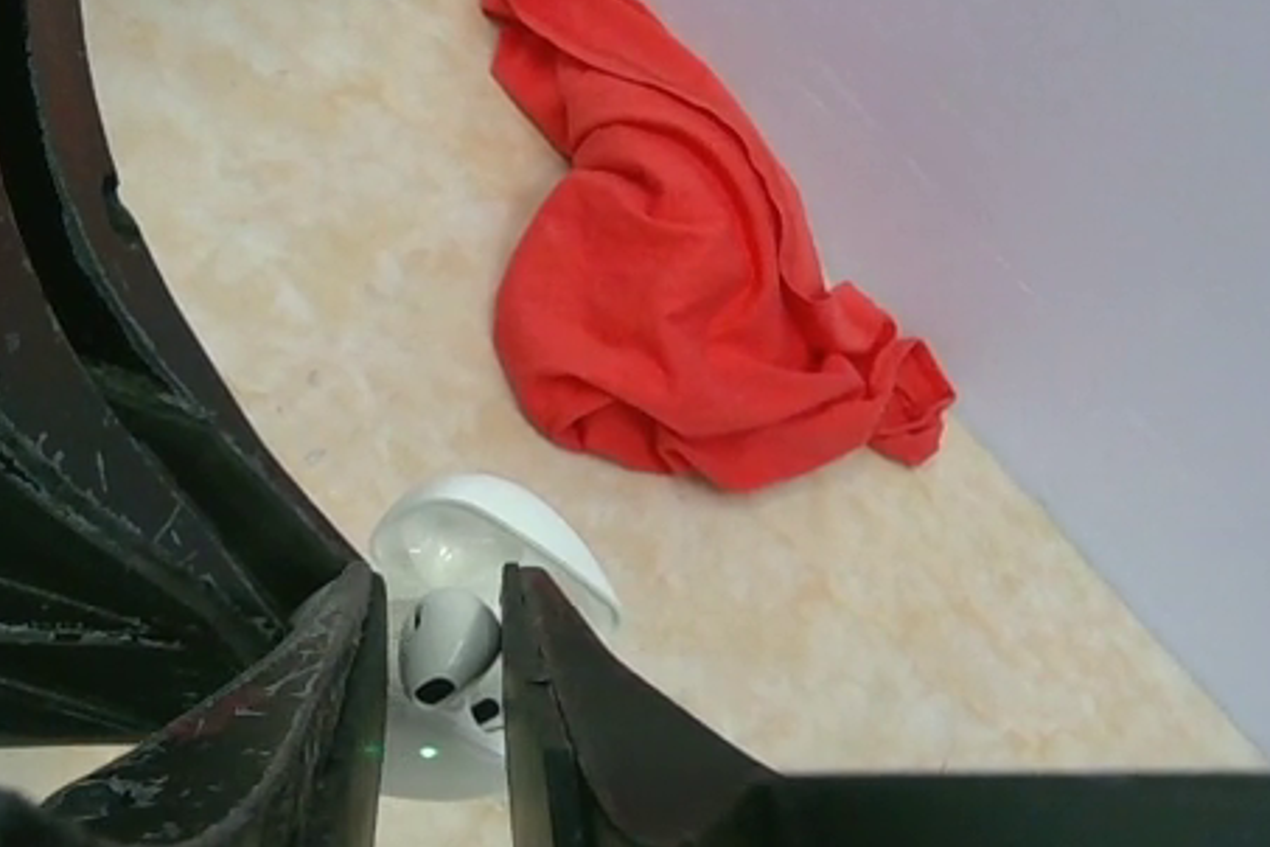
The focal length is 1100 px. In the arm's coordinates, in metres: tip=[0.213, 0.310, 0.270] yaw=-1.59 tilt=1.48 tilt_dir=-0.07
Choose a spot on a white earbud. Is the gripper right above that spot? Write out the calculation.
White earbud: at (449, 649)
Where the gripper would land: (427, 602)
Error right in the image ≈ 0.004 m
Error up in the image ≈ -0.006 m
Image right, in the arm's axes = (cos(yaw), sin(yaw)) = (cos(-1.59), sin(-1.59)) = (-0.019, -1.000)
Image up, in the arm's axes = (-sin(yaw), cos(yaw)) = (1.000, -0.019)
Move = error right * image right + error up * image up = 0.004 * (-0.019, -1.000) + (-0.006) * (1.000, -0.019) = (-0.006, -0.004) m
New position = tip + move = (0.213, 0.310) + (-0.006, -0.004) = (0.207, 0.306) m
Length of the move = sqrt((-0.006)^2 + (-0.004)^2) = 0.007 m
Lined up (within 0.02 m)? 0.007 < 0.02, so yes
